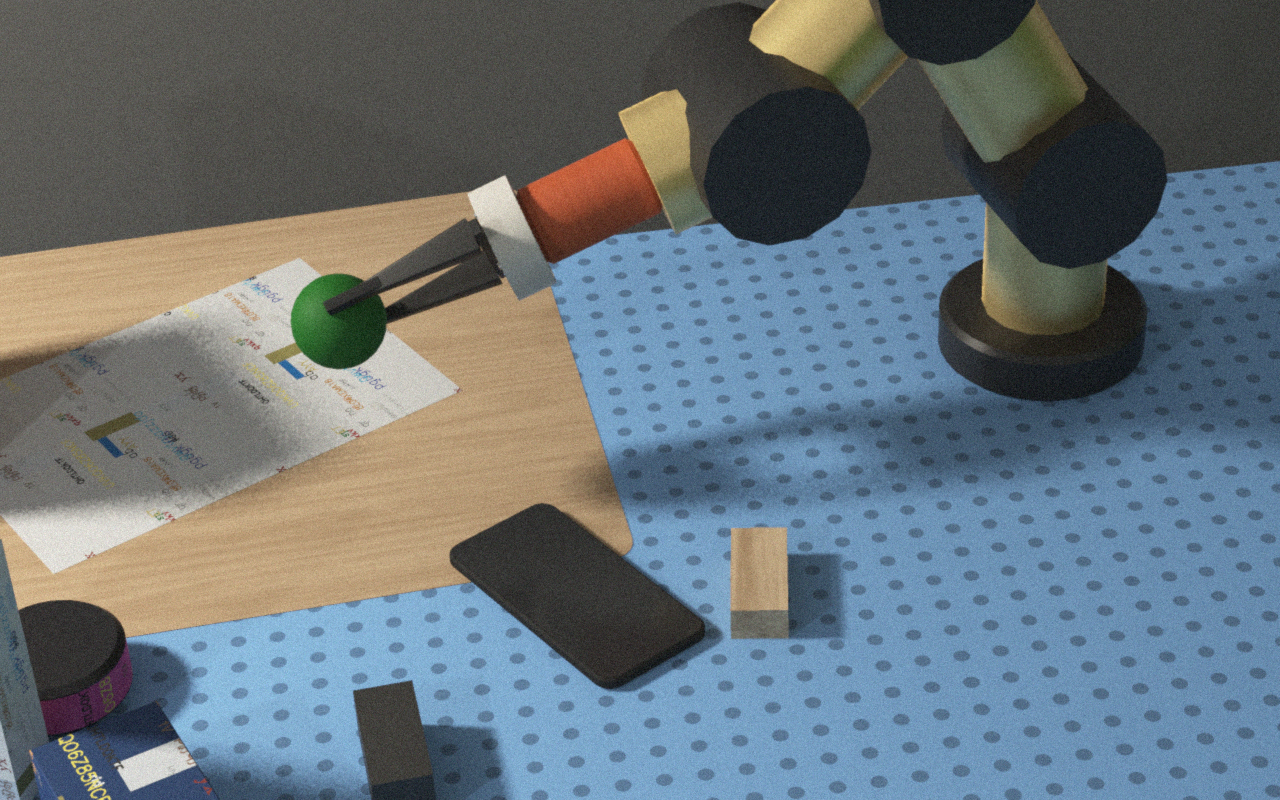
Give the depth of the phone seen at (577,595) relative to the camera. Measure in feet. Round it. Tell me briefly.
Estimated at 5 feet.
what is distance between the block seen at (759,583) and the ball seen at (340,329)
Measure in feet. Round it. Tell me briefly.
Roughly 1 foot in a straight line.
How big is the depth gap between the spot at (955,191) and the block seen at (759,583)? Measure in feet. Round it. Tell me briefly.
Looks like 3 feet.
